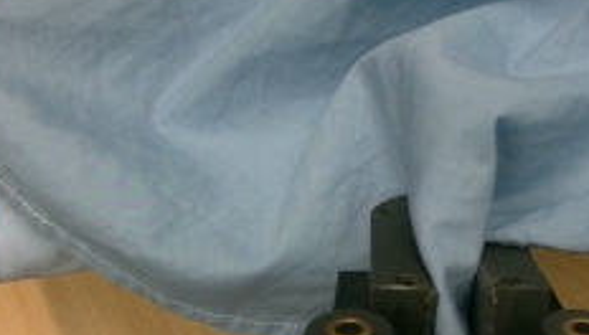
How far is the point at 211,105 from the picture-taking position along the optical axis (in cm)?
12.3

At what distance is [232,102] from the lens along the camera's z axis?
122mm

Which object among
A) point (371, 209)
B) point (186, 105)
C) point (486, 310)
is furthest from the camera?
point (186, 105)

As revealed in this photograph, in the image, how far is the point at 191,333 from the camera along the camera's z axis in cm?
22.4

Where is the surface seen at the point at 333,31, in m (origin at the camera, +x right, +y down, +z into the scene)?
(0.008, -0.027, 0.113)

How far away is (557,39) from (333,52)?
44 mm

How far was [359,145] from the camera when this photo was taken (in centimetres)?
10.8

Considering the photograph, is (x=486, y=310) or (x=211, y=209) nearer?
(x=486, y=310)

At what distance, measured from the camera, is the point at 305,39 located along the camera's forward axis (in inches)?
4.51

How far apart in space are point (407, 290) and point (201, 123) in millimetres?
65

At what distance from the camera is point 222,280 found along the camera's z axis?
0.111 meters

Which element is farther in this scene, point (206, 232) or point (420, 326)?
point (206, 232)

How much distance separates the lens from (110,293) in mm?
240

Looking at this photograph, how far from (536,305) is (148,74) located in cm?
9.4

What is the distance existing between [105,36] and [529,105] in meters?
0.089

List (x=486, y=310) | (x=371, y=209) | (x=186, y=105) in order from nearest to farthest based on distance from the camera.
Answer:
(x=486, y=310), (x=371, y=209), (x=186, y=105)

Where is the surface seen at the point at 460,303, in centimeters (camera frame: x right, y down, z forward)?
(2.6, 2.1, 8.2)

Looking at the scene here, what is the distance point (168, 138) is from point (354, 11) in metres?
0.048

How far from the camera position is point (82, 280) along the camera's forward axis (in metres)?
0.246

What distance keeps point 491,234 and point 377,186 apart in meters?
0.026

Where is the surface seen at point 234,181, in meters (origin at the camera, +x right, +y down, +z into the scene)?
(-0.012, 0.003, 0.119)

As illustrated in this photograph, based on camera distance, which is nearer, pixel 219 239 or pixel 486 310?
pixel 486 310

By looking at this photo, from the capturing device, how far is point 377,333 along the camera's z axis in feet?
0.226
